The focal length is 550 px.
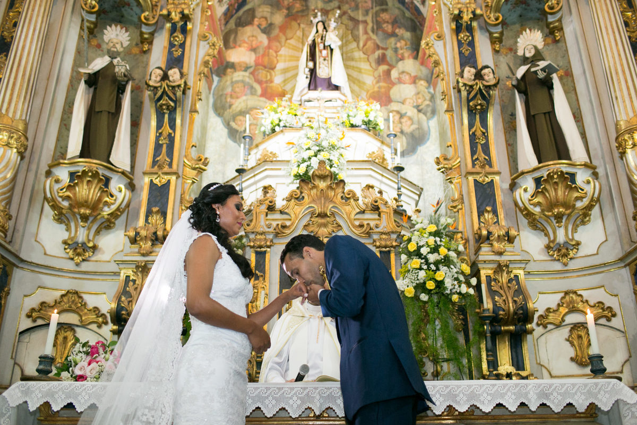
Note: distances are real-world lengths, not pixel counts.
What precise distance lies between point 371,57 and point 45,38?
5157 mm

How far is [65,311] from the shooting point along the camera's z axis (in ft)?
20.5

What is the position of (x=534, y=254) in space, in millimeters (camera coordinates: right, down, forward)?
(2528, 488, 6461)

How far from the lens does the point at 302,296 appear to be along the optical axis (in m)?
3.28

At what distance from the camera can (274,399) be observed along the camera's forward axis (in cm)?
360

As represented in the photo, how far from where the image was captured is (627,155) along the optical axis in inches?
235

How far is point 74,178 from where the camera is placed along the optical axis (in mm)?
6367

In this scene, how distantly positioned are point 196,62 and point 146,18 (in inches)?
37.0

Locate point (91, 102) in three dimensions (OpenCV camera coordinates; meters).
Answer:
(-2.89, -1.40, 7.03)

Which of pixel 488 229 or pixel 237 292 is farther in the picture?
pixel 488 229

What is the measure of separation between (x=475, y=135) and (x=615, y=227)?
1.88 meters

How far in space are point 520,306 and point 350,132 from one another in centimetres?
341

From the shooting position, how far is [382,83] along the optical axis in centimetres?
939

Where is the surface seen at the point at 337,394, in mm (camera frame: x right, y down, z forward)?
(126, 1186, 3586)

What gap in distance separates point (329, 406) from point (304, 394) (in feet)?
0.58

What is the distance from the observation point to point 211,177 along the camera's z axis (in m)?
8.37

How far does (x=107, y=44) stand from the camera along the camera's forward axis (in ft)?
25.2

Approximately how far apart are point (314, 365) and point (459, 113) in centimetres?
394

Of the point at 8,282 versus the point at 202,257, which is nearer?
the point at 202,257

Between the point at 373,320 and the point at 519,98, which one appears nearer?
the point at 373,320

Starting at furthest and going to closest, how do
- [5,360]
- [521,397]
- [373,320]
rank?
1. [5,360]
2. [521,397]
3. [373,320]

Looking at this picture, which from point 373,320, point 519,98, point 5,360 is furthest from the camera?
point 519,98

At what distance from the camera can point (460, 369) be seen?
511 centimetres
